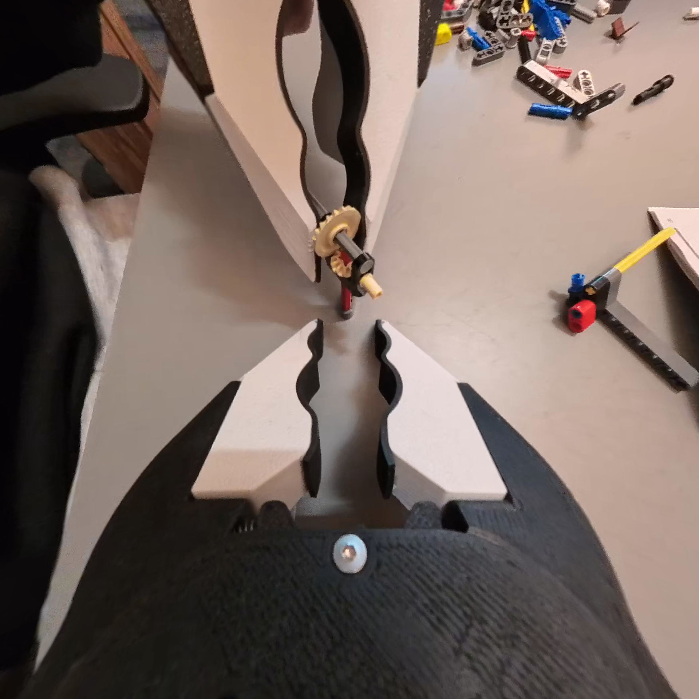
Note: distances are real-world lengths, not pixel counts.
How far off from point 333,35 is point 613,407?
187 mm

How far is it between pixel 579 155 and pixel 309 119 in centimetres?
17.4

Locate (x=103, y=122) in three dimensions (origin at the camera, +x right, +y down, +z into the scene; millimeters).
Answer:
(-235, -217, 280)

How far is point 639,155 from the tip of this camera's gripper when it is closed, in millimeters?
205

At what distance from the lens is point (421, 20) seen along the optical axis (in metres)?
0.09

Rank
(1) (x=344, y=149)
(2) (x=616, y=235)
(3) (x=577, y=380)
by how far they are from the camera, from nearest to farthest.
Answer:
(1) (x=344, y=149), (3) (x=577, y=380), (2) (x=616, y=235)

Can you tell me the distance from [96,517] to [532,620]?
0.583ft

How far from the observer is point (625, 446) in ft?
0.44

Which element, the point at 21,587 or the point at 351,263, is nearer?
the point at 351,263

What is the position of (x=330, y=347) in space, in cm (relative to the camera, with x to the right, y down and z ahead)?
(-1.0, -0.1, 15.5)

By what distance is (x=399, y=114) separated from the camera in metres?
0.10

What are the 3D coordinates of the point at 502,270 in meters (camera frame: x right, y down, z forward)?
(0.085, -0.044, 0.162)

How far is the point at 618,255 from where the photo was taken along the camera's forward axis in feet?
0.53

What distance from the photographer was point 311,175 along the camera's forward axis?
7.37 inches

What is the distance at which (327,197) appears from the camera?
182 mm

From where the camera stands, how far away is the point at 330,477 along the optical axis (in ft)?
0.45

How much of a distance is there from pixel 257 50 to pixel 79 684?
0.421ft

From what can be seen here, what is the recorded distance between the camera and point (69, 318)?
0.19 metres

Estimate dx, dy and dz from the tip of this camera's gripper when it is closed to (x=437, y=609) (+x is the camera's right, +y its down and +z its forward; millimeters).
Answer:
(13, 53, -109)

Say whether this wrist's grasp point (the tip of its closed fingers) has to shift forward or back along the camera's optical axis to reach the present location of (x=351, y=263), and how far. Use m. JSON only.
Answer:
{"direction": "back", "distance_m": 0.042}

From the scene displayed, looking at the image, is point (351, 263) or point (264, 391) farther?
point (351, 263)

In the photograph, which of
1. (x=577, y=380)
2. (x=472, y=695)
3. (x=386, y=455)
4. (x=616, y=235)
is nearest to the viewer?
(x=472, y=695)

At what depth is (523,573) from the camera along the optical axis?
0.05 meters

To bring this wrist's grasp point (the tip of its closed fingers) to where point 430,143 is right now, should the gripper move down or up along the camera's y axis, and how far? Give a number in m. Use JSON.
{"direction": "up", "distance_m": 0.119}

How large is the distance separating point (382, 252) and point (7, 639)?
28.1 centimetres

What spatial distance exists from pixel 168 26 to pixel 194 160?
0.487 feet

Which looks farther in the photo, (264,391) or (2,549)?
(2,549)
